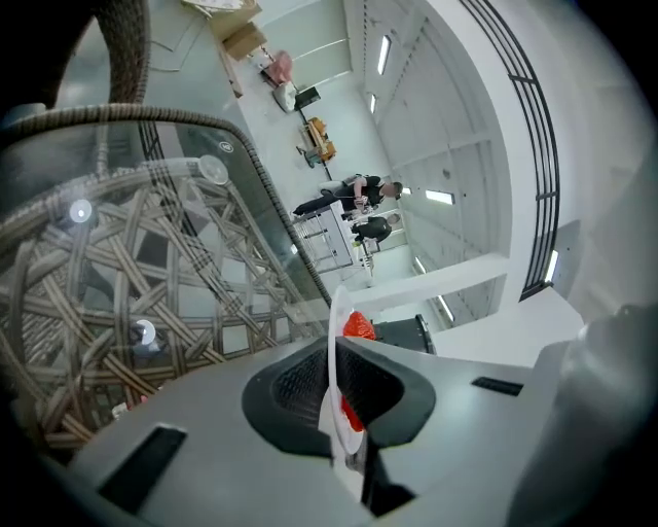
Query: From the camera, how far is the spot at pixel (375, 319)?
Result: ~4.86 m
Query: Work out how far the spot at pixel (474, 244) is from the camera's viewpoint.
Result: ~2.18 m
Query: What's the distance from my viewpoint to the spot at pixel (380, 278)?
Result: ~5.71 m
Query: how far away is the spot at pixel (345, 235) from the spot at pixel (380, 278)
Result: ~4.65 m
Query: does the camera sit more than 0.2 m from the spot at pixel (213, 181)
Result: Nope
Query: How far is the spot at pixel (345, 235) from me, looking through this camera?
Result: ~1.50 m
